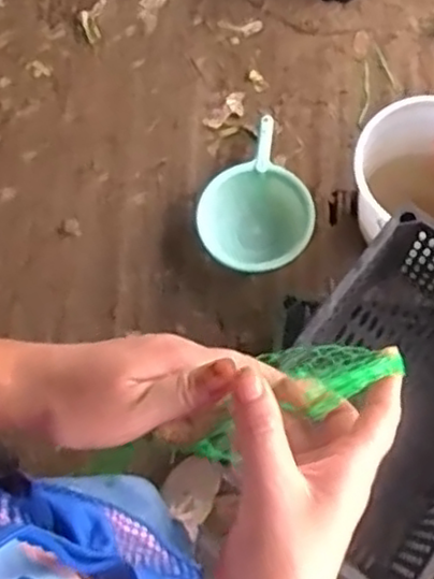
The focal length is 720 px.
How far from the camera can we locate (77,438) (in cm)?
34.5

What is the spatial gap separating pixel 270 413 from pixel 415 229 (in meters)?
0.716

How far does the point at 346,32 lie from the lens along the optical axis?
1566mm

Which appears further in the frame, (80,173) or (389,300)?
(80,173)

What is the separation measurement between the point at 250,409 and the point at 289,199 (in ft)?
3.637

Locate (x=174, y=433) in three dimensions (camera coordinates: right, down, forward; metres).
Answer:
(-0.021, 0.074, 0.382)

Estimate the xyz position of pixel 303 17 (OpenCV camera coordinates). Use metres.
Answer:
(0.196, -0.619, 1.593)

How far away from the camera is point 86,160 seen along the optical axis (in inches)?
61.30

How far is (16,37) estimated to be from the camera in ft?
5.458

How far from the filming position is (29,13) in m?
1.671

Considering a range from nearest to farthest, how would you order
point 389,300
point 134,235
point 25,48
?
point 389,300, point 134,235, point 25,48

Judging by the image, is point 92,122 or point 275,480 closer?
point 275,480

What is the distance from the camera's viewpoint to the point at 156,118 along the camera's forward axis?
157.4 cm

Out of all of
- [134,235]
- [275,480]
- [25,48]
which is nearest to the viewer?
[275,480]

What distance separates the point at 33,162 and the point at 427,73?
2.881ft

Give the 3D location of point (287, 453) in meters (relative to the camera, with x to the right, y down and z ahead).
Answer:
(0.032, 0.073, 0.321)

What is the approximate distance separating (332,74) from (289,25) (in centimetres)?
16.5

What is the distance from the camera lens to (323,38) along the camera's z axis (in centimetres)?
155.9

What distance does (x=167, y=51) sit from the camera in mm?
1623

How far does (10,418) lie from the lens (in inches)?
13.96

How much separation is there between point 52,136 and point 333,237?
2.109 feet

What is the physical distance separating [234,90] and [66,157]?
0.389 metres

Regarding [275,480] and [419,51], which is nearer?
[275,480]
